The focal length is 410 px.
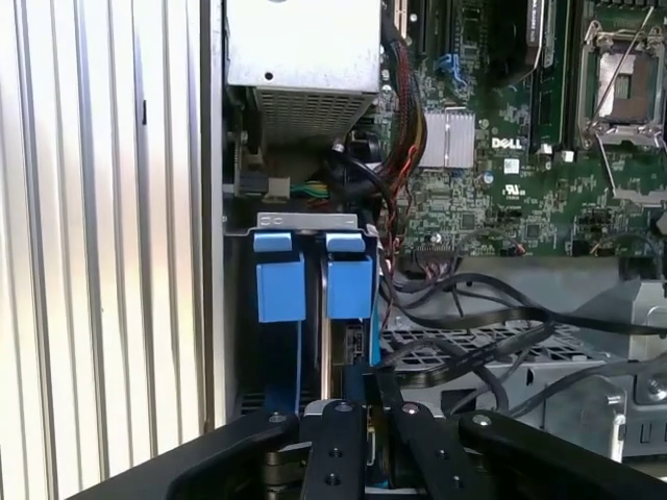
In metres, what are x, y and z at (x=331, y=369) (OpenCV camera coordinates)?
(0.000, 0.053, 0.193)

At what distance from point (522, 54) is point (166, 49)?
251mm

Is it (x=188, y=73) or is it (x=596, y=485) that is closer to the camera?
(x=596, y=485)

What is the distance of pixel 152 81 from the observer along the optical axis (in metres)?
0.306

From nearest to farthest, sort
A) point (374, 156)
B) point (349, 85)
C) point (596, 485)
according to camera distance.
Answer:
point (596, 485), point (349, 85), point (374, 156)

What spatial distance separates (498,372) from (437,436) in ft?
0.640

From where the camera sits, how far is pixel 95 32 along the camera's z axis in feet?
0.974

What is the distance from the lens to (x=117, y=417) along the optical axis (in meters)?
0.319

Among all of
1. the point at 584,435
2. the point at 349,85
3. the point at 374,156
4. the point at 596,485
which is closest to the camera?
the point at 596,485

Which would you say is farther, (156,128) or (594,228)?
(594,228)

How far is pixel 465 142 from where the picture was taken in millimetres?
316

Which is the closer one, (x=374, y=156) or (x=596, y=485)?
(x=596, y=485)

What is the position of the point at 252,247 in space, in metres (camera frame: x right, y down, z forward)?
(-0.035, -0.004, 0.183)

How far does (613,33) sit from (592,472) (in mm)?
379

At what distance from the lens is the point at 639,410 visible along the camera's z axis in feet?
0.915

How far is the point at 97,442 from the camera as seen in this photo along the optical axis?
318mm

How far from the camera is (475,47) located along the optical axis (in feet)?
1.046

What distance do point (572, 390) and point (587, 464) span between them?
19.3cm

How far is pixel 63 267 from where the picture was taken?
0.999 feet

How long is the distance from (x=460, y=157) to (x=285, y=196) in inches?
6.17

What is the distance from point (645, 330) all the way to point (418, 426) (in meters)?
0.250

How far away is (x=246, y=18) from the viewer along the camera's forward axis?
0.159 metres

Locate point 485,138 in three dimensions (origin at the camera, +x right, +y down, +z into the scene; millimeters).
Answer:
(121, -94, 327)
